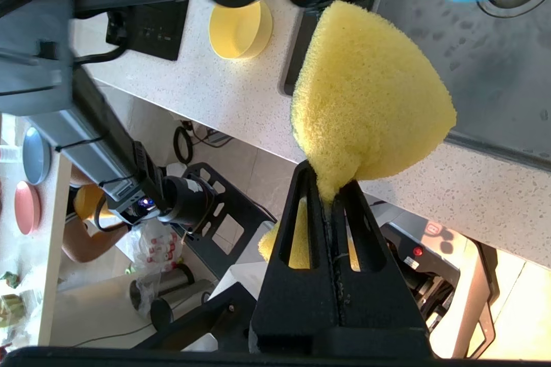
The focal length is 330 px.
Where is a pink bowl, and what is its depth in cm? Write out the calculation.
Pixel: (27, 200)
Edges: (24, 181), (30, 233)
Size in pixels = sqrt((30 - 24)^2 + (233 - 181)^2) = 52 px
True size: about 20.1 cm
Depth = focal length * true size / size in pixels = 330 * 20.1 / 52 = 127.6 cm
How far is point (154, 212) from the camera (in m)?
0.554
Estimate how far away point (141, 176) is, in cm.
49.7
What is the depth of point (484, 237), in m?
0.390
